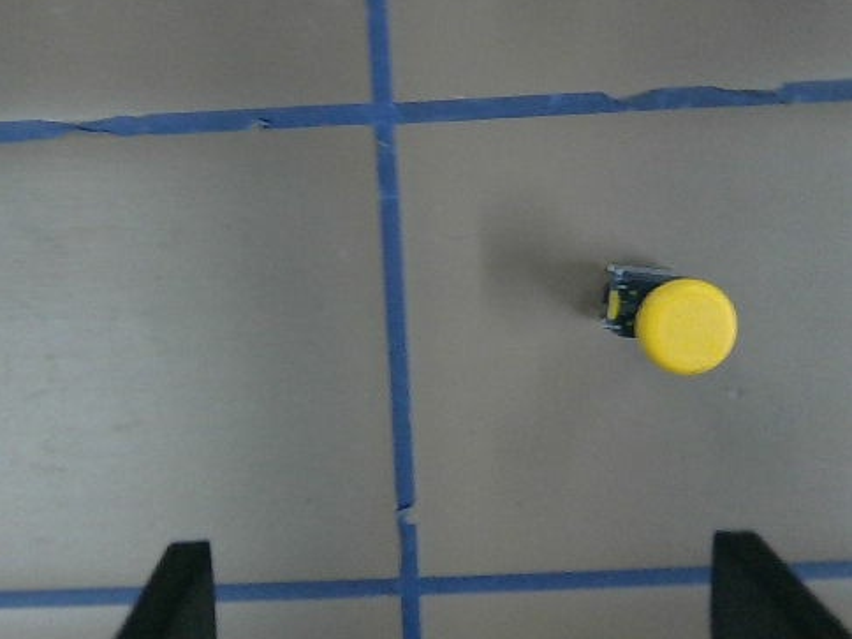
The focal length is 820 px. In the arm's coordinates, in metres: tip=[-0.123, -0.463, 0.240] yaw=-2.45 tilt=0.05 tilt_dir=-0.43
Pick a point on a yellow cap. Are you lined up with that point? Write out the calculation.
Yellow cap: pixel (687, 319)
Going straight down, the gripper lands at: (433, 344)
Offset right in the picture ≈ 0.097 m
Offset up in the picture ≈ 0.022 m
Picture right, in the arm's axes = (cos(yaw), sin(yaw)) = (cos(-2.45), sin(-2.45)) = (-0.770, -0.638)
Picture up, in the arm's axes = (-sin(yaw), cos(yaw)) = (0.638, -0.770)
Move = offset right × picture right + offset up × picture up = 0.097 × (-0.770, -0.638) + 0.022 × (0.638, -0.770) = (-0.061, -0.079) m
Goal = tip + move = (-0.123, -0.463) + (-0.061, -0.079) = (-0.184, -0.542) m
Distance to move = √((-0.061)² + (-0.079)²) = 0.100 m
Lined up (within 0.02 m)? 0.100 ≥ 0.02, so no
